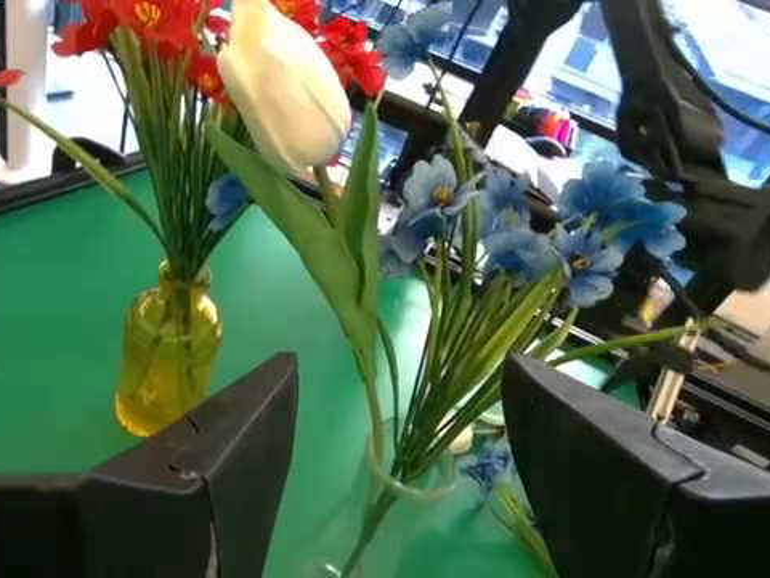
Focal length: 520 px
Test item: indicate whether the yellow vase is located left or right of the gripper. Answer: left
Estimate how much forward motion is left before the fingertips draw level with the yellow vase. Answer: approximately 0.206 m
